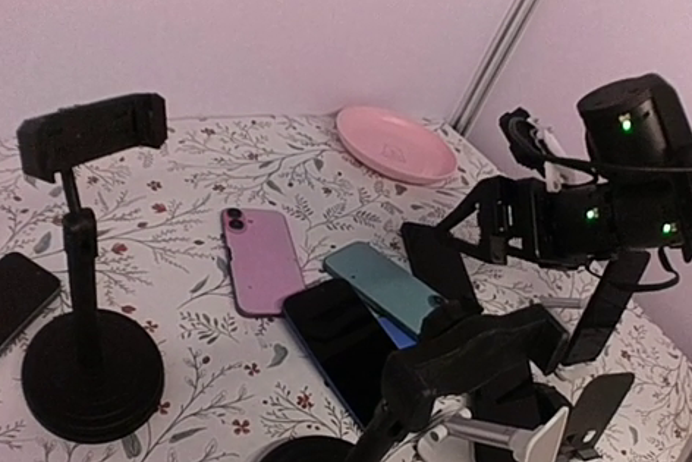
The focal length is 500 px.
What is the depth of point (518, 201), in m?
0.375
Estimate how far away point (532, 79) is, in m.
0.840
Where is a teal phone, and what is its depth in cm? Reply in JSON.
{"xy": [381, 282], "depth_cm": 51.0}
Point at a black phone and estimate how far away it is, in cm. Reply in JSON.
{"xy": [339, 330], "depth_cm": 43.0}
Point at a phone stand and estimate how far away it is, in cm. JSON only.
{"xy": [91, 367], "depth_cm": 30.1}
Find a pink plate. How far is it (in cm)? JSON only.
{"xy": [384, 140], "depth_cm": 76.1}
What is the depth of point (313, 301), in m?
0.441
